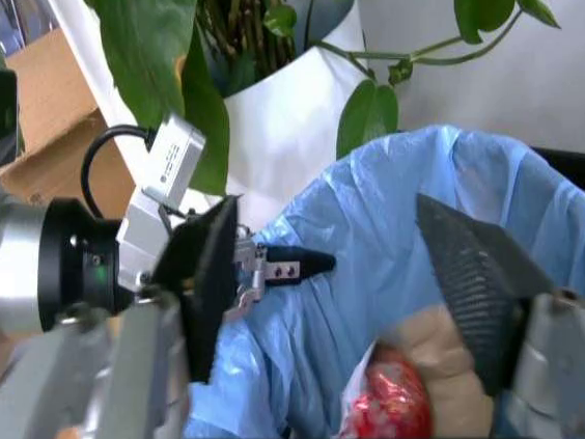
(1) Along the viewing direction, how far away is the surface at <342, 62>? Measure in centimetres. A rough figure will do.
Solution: 50
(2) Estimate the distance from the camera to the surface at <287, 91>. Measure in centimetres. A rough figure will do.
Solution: 46
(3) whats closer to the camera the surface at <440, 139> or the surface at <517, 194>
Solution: surface at <517, 194>
